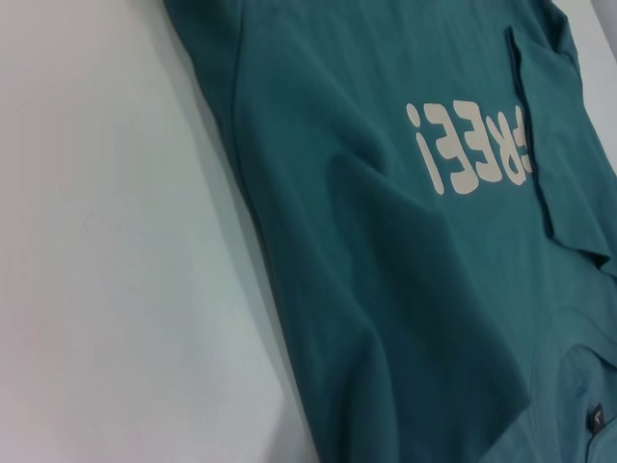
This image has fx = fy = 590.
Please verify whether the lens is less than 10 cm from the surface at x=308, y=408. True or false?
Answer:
false
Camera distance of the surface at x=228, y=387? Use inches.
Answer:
6.9 in
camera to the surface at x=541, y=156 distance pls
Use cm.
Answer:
42.9 cm
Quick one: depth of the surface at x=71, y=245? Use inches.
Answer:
6.1 in
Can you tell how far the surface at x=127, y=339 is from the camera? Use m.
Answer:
0.158 m
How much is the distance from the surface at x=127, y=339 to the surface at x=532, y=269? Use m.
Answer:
0.273 m
